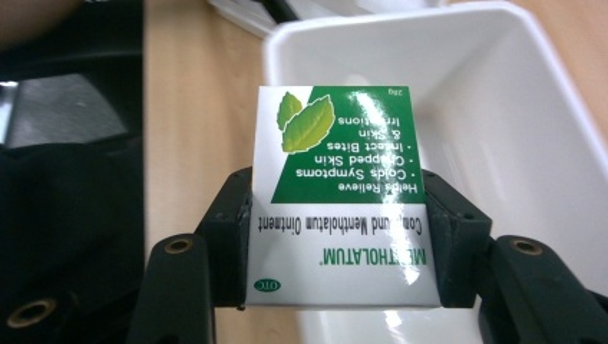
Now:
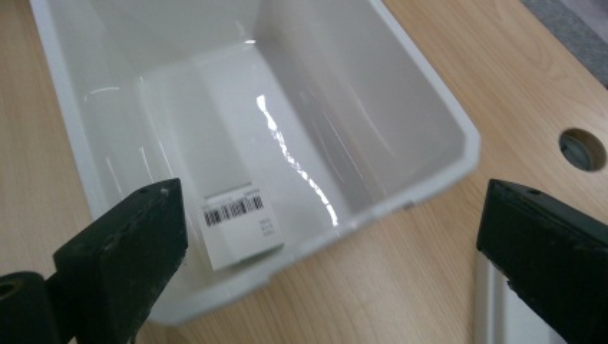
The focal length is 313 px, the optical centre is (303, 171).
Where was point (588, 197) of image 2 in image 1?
out of view
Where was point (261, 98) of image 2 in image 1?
hidden
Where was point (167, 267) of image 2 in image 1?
on the gripper
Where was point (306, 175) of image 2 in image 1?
hidden
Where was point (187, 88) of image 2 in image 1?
hidden
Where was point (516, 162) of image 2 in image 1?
out of view
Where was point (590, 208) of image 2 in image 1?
out of view
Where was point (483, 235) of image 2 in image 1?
on the gripper
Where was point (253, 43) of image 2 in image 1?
hidden
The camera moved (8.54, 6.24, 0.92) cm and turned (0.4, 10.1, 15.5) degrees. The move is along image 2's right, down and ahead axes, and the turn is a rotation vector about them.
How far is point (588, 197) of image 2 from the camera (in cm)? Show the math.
In image 1: out of view, so can't triangulate
Estimated depth ~ 29.8 cm
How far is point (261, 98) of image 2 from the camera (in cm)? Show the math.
In image 1: hidden, so can't triangulate
Estimated depth ~ 30.5 cm
